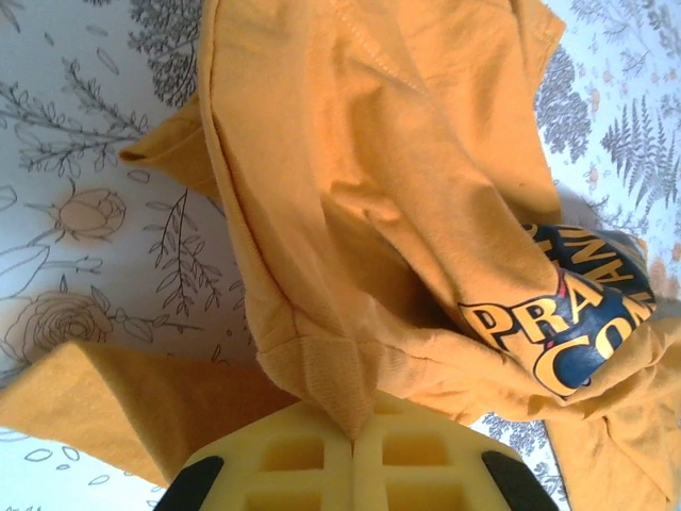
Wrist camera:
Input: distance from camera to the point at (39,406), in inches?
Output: 5.0in
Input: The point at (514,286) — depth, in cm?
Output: 16.9cm
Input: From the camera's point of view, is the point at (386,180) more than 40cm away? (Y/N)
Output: N
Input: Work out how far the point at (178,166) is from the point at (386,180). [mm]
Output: 88mm
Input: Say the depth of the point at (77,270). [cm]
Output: 13.7cm
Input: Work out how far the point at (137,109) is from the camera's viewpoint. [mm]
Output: 145mm
